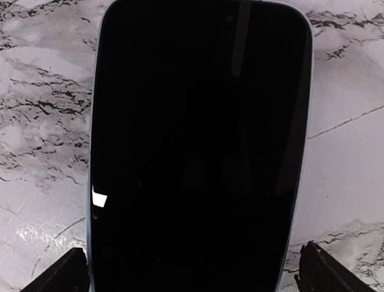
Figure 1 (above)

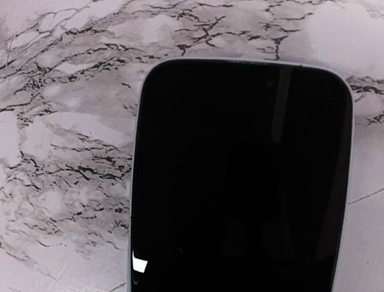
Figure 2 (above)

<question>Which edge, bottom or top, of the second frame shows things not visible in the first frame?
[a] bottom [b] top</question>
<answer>[b] top</answer>
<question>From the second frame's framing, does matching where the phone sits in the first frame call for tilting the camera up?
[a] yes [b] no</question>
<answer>[b] no</answer>
